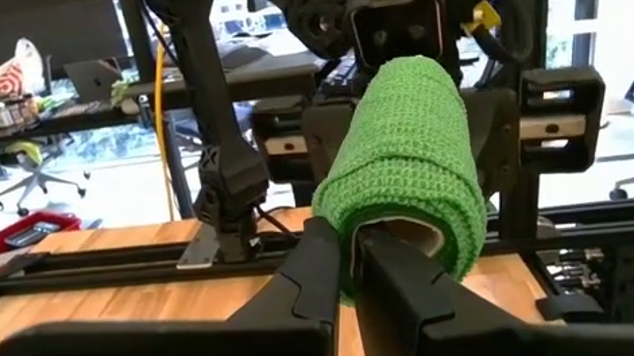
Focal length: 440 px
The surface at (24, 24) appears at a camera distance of 3.0 m.
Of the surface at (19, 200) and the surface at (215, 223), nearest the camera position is the surface at (215, 223).
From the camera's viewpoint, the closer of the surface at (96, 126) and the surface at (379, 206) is the surface at (379, 206).
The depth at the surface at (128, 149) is 3.5 m.
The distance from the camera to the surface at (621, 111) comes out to 2.9 m.
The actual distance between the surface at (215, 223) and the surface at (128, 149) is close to 3.3 m.
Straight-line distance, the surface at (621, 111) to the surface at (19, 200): 4.2 m.
